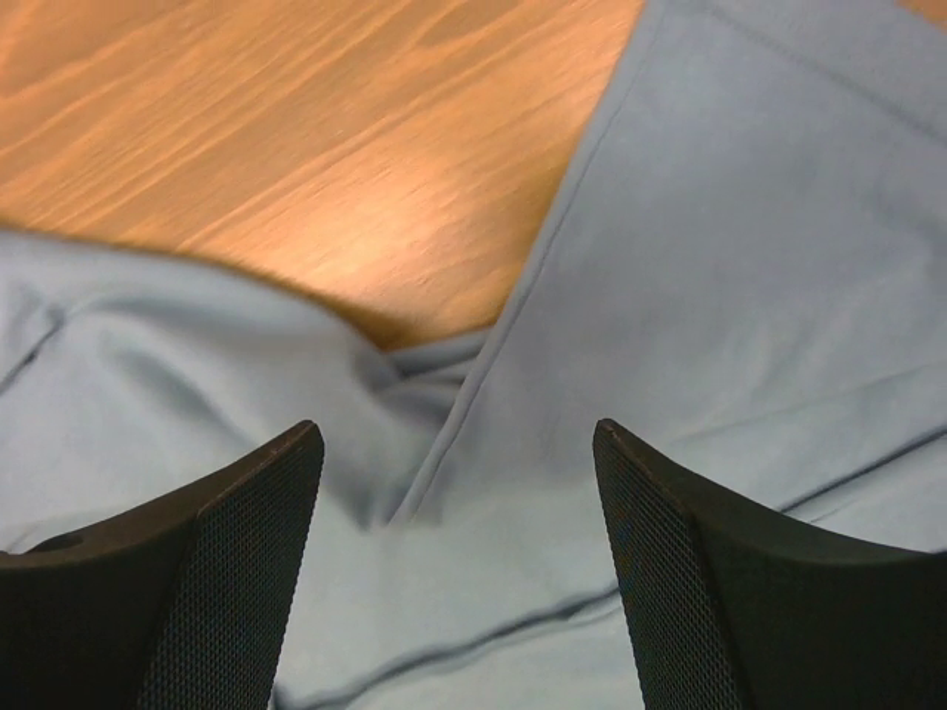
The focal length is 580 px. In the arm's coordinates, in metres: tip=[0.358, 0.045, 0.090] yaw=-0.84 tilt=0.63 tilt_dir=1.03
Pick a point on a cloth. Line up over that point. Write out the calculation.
Cloth: pixel (737, 265)
Where the gripper would land: (498, 364)
Error right in the picture: about 0.079 m
Error up in the picture: about 0.036 m
Picture right, in the arm's axes = (cos(yaw), sin(yaw)) = (cos(-0.84), sin(-0.84)) = (0.667, -0.745)
Picture up, in the arm's axes = (-sin(yaw), cos(yaw)) = (0.745, 0.667)
Move = error right * picture right + error up * picture up = 0.079 * (0.667, -0.745) + 0.036 * (0.745, 0.667) = (0.080, -0.035) m
Target = tip + move = (0.358, 0.045) + (0.080, -0.035) = (0.438, 0.010) m
Length of the move = sqrt(0.080^2 + (-0.035)^2) = 0.087 m
Lined up to begin with (within 0.02 m)? 0.087 >= 0.02, so no
